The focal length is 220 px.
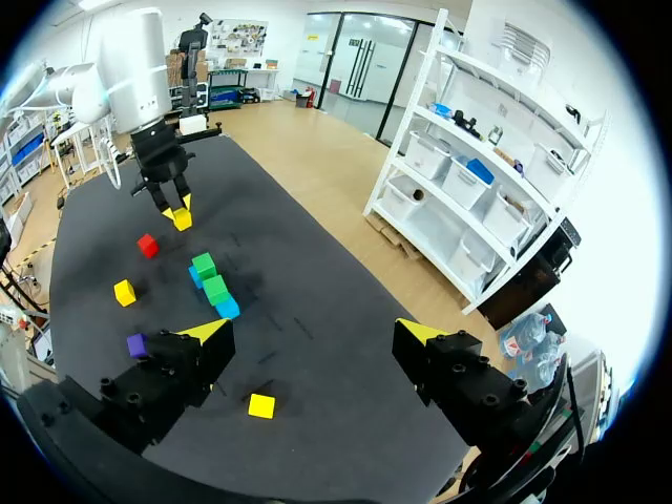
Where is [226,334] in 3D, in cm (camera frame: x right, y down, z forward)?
(-4.8, 4.5, 9.8)

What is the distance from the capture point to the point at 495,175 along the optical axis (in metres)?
1.169

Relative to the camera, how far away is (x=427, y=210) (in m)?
1.699

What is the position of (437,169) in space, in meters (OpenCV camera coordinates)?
(0.706, -0.459, 1.173)

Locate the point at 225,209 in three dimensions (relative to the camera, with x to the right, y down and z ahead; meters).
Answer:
(-0.221, -0.080, 0.471)

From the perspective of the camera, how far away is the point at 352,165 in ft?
7.458

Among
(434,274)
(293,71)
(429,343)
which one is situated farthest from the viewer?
(293,71)

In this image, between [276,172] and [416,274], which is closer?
[416,274]

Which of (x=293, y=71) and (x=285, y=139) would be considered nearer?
(x=285, y=139)

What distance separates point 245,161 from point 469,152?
1.515 metres

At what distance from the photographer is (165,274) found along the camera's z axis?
0.330 meters

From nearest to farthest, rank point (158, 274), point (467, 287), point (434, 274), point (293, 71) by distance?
point (158, 274) → point (467, 287) → point (434, 274) → point (293, 71)

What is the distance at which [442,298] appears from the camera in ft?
4.392

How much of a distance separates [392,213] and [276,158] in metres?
1.245

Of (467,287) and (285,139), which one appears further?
(285,139)

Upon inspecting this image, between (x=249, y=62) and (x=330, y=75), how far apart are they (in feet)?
4.503

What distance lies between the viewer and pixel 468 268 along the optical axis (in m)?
1.217

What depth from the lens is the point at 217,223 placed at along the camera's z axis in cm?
43.9

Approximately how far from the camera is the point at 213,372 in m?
0.078

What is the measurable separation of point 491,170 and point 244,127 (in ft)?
8.813

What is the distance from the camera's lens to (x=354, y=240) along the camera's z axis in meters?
1.516

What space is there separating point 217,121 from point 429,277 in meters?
3.037

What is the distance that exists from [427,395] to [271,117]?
11.285 feet
